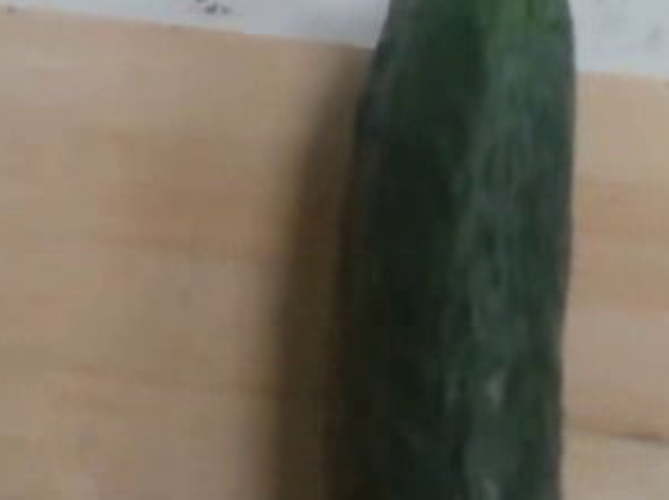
Q: Along the viewing direction, how far away is pixel (309, 254)?
A: 10 inches
Q: Which one is more distant from the lens: pixel (663, 106) or pixel (482, 49)?
A: Pixel (663, 106)
Q: At what distance from the camera does pixel (323, 444) appear?
A: 8 inches
Q: Tell me if pixel (432, 466) is nearer to the camera than 9.5 inches.
A: Yes
